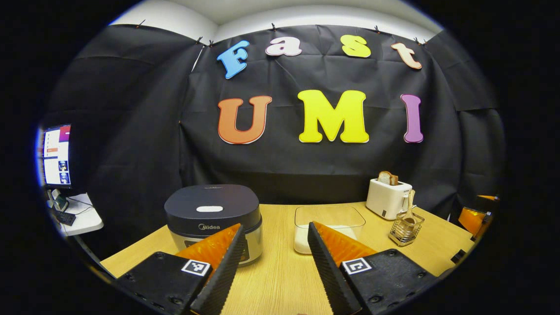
the surface at column 250, row 128 or the surface at column 405, row 198 in front: The surface at column 405, row 198
d(the surface at column 397, row 75, the surface at column 147, row 165): 1.460 metres
the surface at column 147, row 165 depth: 0.623 metres
